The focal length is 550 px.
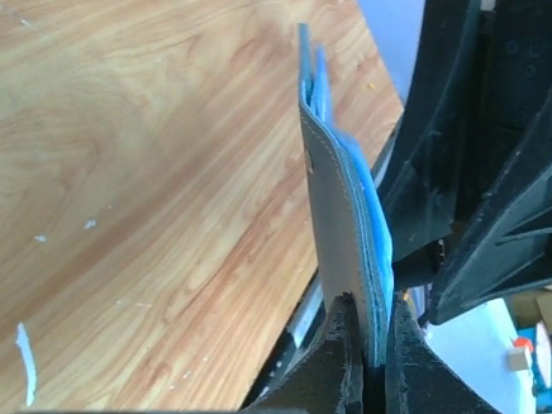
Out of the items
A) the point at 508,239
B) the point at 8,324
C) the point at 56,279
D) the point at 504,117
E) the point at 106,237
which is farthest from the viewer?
the point at 106,237

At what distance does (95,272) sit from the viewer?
11.05 inches

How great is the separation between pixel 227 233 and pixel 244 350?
2.95 inches

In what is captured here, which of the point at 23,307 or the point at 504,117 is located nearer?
the point at 504,117

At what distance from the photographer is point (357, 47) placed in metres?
0.620

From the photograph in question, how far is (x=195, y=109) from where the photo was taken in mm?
372

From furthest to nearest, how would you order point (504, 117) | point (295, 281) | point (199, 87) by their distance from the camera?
point (295, 281)
point (199, 87)
point (504, 117)

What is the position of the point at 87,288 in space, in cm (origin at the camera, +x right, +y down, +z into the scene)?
(-8.6, 3.9, 27.6)

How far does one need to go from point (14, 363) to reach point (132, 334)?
0.058m

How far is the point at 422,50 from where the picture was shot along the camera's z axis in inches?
8.56

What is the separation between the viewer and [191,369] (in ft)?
1.020

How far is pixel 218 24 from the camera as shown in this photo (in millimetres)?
415

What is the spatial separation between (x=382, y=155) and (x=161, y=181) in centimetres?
33.3

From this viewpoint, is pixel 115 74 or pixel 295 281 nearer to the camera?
pixel 115 74

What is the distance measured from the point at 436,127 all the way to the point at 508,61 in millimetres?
40

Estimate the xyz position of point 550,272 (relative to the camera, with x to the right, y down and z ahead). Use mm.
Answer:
(108, 26, 201)

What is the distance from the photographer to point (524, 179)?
0.175 m

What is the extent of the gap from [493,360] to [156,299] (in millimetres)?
608

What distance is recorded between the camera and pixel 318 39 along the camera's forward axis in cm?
54.2

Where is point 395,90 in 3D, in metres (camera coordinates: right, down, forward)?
(0.152, -0.147, 0.686)

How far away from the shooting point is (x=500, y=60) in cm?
21.1

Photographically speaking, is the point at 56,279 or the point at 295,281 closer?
the point at 56,279

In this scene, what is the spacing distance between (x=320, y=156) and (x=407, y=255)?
0.303 feet
